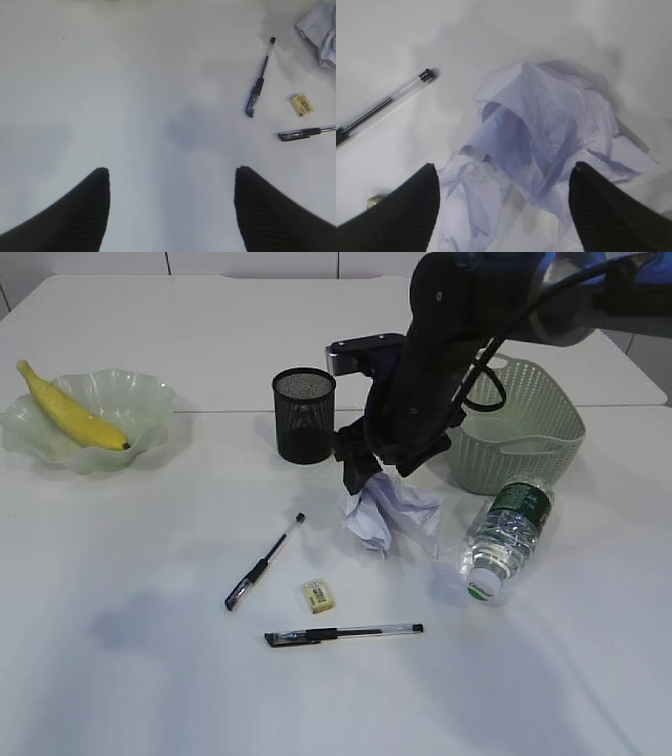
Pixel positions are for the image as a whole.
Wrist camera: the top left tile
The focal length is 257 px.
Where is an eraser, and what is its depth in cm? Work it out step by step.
Position in the image: (302, 104)
Opposite edges: (296, 95), (307, 114)
Apparent size = √((307 − 296)² + (114 − 95)²) = 22 px
Physical size ≈ 3.3 cm
Depth = focal length × physical size / apparent size = 257 × 3.3 / 22 = 38.5 cm
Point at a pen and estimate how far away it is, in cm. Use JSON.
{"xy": [260, 85], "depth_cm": 40.4}
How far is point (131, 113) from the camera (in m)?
0.368
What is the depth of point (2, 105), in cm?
34.6
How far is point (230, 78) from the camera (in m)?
0.408
